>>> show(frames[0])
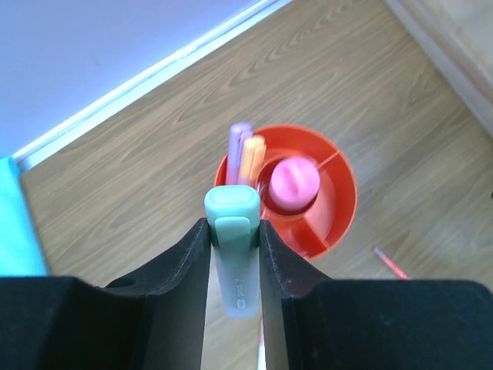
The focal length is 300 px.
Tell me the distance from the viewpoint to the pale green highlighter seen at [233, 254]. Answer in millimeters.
Roughly 144 millimetres from the viewpoint.
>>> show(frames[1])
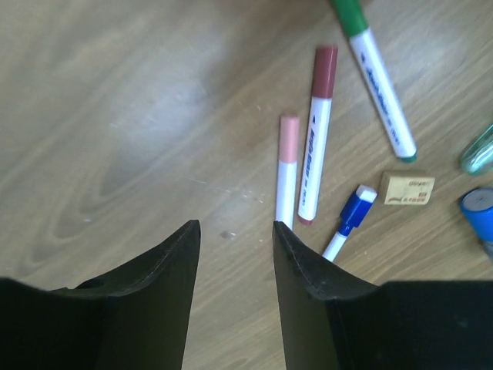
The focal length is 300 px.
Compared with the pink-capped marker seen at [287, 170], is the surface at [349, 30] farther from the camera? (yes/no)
no
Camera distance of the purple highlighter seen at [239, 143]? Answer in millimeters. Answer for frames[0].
Looks like 296 millimetres.
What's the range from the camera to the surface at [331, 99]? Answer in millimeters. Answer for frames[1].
I'd estimate 191 millimetres.
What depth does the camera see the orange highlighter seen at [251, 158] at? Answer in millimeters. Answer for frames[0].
293 millimetres, roughly.
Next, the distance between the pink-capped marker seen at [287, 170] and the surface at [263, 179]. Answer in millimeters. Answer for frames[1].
Somewhere around 20 millimetres.
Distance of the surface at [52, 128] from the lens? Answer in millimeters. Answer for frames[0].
Looks like 443 millimetres.
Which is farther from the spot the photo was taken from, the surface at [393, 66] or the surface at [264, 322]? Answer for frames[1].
It would be the surface at [264, 322].
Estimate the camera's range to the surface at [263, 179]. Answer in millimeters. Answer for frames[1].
The surface at [263, 179] sits about 222 millimetres away.
